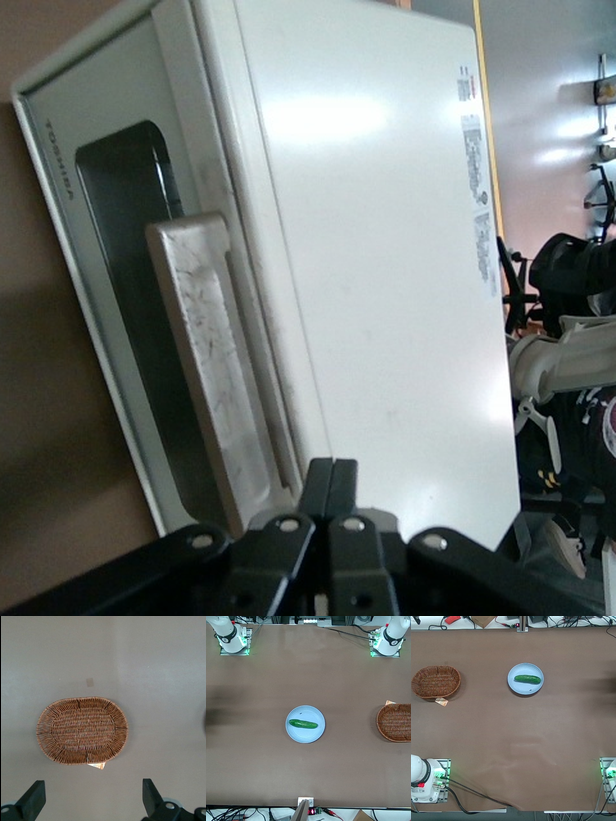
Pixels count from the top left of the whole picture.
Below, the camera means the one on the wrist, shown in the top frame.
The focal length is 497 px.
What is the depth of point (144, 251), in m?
0.239
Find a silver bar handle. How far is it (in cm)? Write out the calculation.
Position in the image: (218, 371)
Endpoints: (188, 381), (250, 366)
Size in pixels = √((250 − 188)² + (381 − 366)²) = 64 px
Physical size ≈ 2.4 cm
Depth = focal length × physical size ÷ size in pixels = 497 × 2.4 ÷ 64 = 18.6 cm
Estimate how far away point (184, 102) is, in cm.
18.0
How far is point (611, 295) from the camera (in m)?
2.048
